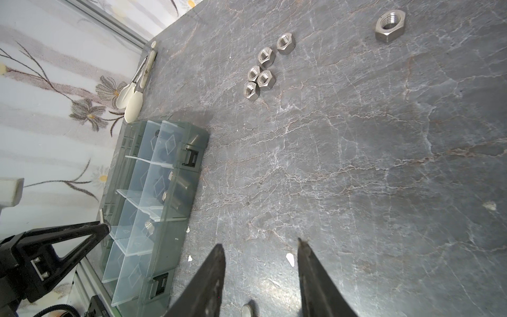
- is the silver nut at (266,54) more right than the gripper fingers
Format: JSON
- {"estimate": true}
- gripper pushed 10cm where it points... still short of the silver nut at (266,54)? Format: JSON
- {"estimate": true}
